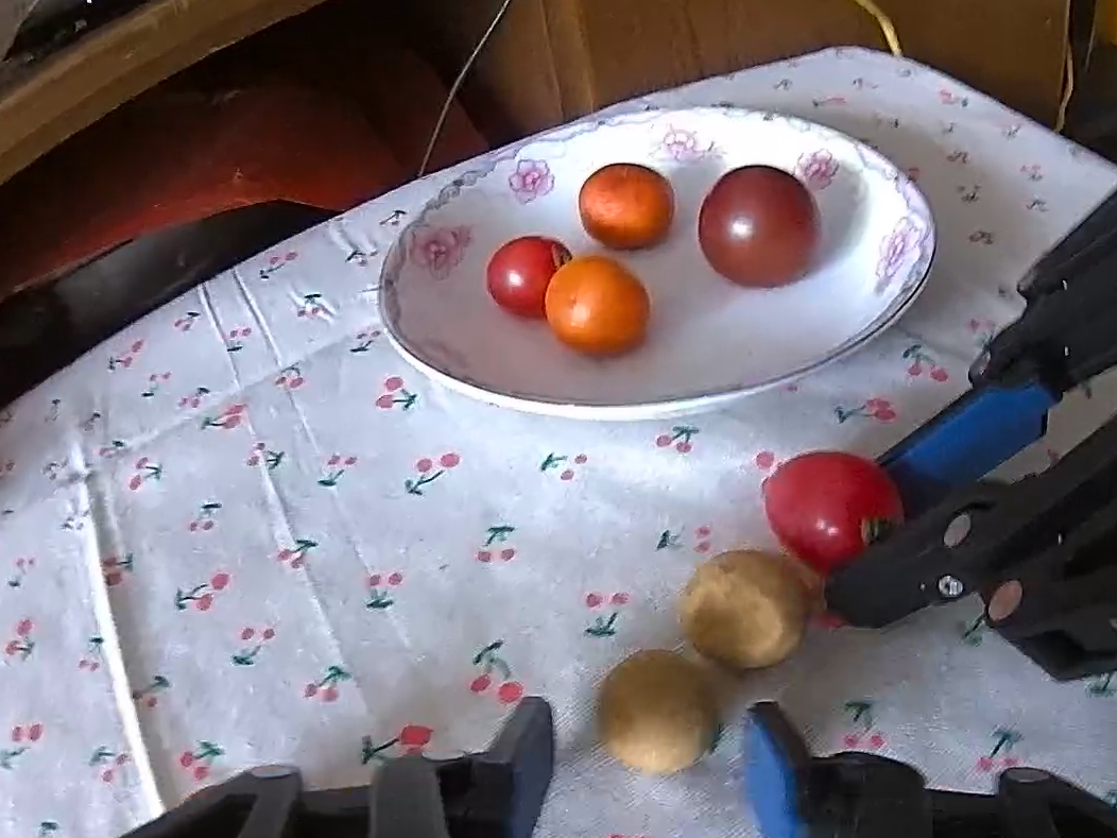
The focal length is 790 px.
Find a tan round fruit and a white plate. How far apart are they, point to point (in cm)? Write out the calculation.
Tan round fruit: pixel (745, 604), depth: about 16.8 cm
White plate: pixel (722, 341), depth: about 24.1 cm
Difference across the image: about 7.5 cm
Depth difference = 24.1 - 16.8 = 7.3 cm
Straight-line distance = sqrt(difference across the image^2 + depth difference^2) = sqrt(7.5^2 + 7.3^2) = 10.5 cm
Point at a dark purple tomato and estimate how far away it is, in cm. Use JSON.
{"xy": [757, 225], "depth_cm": 23.3}
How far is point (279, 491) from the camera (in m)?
0.232
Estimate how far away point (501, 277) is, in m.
0.248
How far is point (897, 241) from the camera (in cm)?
23.6
